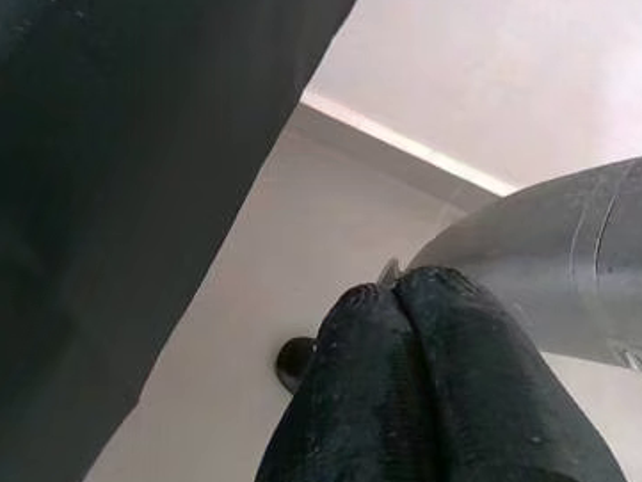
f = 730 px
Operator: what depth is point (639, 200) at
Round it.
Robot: I'd estimate 11 inches.
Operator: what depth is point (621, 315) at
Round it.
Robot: I'd estimate 12 inches.
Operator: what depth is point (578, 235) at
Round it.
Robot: I'd estimate 12 inches.
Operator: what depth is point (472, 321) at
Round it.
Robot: I'd estimate 3 inches.
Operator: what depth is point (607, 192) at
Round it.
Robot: I'd estimate 12 inches.
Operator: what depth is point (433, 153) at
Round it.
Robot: I'd estimate 36 inches.
